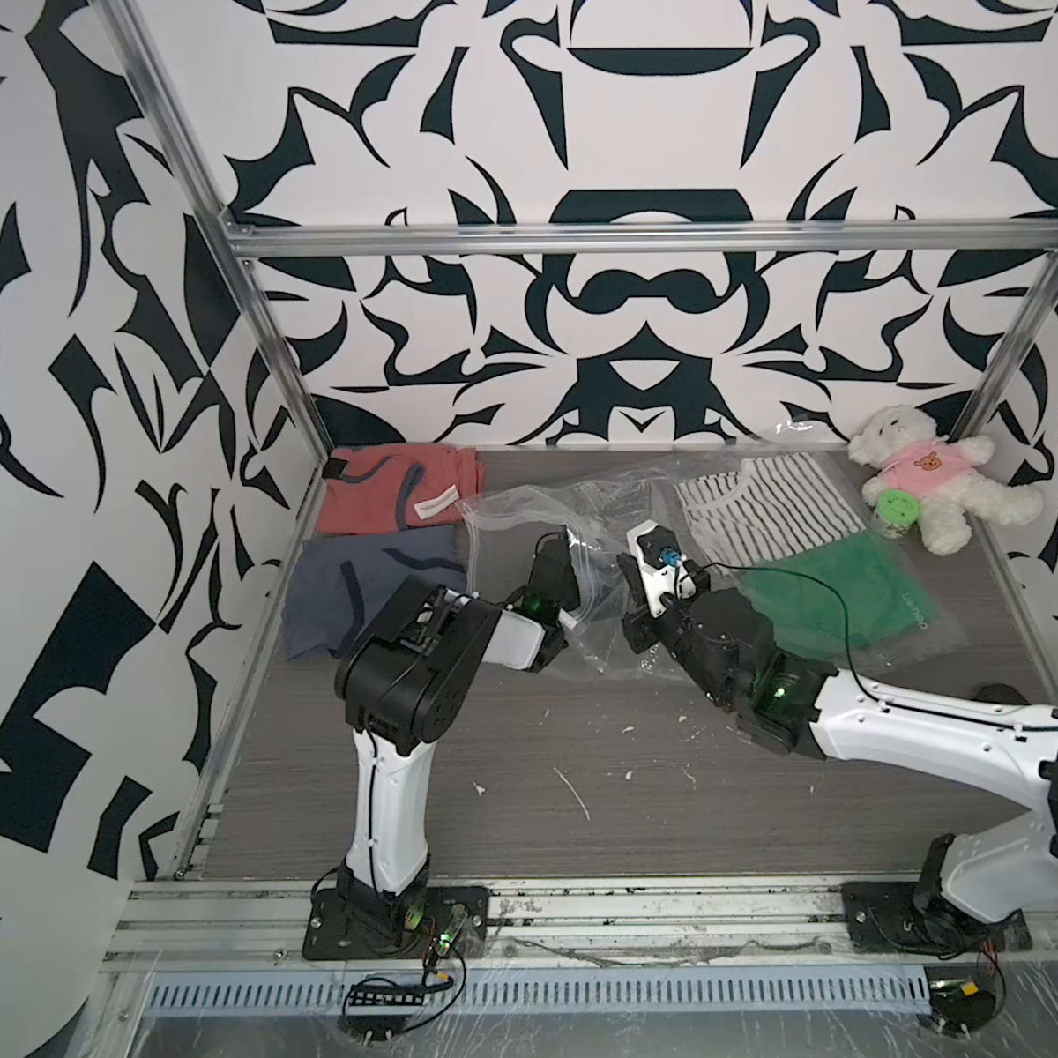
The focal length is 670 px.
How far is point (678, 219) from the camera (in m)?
0.933
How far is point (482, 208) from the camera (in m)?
0.919
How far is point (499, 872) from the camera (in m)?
0.795
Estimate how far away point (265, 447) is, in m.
1.081
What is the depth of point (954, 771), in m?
0.501
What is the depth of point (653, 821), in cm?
82.7
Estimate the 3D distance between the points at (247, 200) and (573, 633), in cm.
73.0
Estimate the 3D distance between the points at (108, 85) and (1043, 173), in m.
1.146
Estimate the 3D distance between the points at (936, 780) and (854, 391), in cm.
78.4
